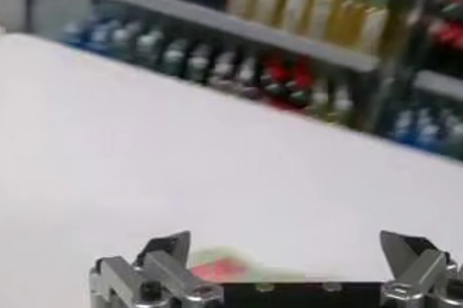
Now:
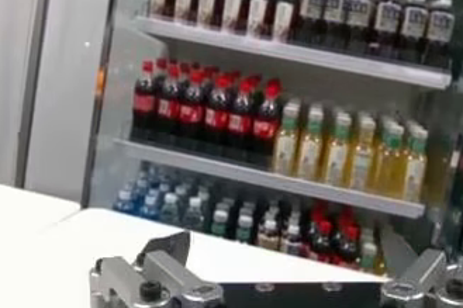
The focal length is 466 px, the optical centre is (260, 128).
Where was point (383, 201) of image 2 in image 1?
[339, 53]
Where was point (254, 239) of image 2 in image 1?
[205, 81]
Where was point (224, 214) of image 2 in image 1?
[176, 54]
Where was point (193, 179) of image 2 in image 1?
[145, 16]
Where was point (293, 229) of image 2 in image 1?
[247, 74]
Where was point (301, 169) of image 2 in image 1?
[258, 13]
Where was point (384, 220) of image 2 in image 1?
[338, 71]
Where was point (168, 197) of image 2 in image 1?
[117, 33]
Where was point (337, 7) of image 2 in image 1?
out of view
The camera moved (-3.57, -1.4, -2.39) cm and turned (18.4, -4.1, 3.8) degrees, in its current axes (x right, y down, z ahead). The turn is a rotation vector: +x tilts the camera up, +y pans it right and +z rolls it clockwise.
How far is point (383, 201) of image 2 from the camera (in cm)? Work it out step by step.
Match in image 1: (339, 53)
Lens distortion: small
Without the rotation = (339, 53) rotated by (-18.4, 4.1, -3.8) degrees = (374, 198)
Parallax in x = 374 - 383 = -9 px, too small to triangulate
Depth ≈ 125.9 cm
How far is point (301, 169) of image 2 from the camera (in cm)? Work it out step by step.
Match in image 1: (258, 13)
Lens distortion: small
Without the rotation = (258, 13) rotated by (-18.4, 4.1, -3.8) degrees = (289, 164)
Parallax in x = 289 - 301 = -12 px
Pixels from centre = 289 - 260 = 29 px
Depth = (focal length · move right - pixels from centre · move ahead) / parallax = (466 · (-3.57) - 29 · (-2.39)) / (-12) = (-1663.62 - (-69.31)) / (-12) = -1594.31 / (-12) = 132.9 cm
